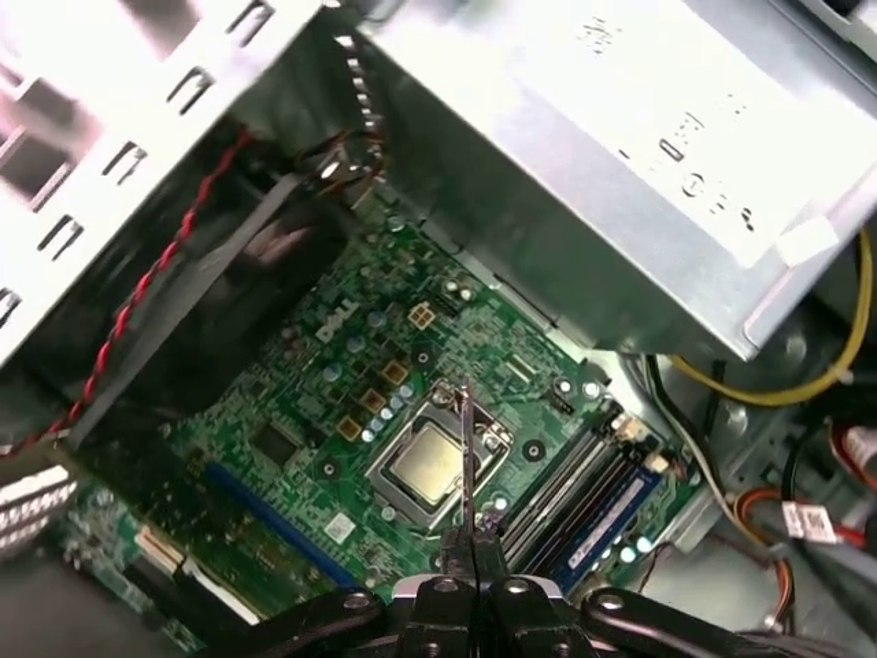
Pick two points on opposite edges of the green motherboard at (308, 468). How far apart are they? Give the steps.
True span ≈ 18.1 cm
Edge pixels: (200, 564), (503, 299)
Span in pixels = √((503 − 200)² + (564 − 299)²) = 403 px
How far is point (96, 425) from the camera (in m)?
0.138
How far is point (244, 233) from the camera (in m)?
0.136
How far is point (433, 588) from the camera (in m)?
0.108
